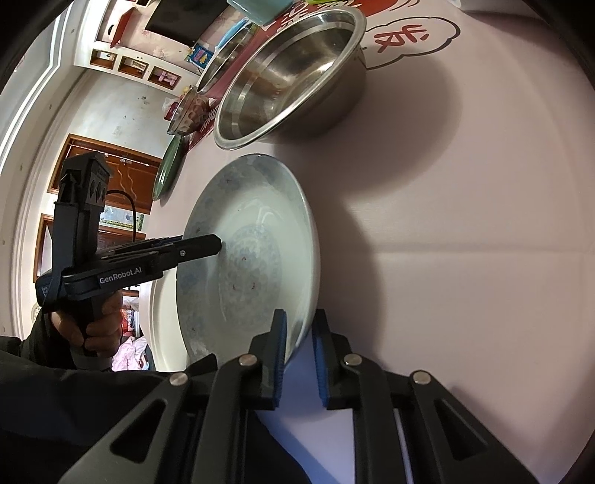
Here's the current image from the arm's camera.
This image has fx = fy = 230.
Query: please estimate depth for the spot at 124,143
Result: The spot at 124,143 sits about 242.1 cm away.
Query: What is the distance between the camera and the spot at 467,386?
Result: Its depth is about 6.8 cm.
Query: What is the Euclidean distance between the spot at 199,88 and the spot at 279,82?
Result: The distance is about 14.7 cm.
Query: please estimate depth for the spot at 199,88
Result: Maybe 22.8 cm.
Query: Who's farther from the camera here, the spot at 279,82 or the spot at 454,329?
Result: The spot at 279,82 is the more distant one.
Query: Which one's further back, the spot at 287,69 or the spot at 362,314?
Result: I'd go with the spot at 287,69.
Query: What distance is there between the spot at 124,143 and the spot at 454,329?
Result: Estimated: 403.3 cm.
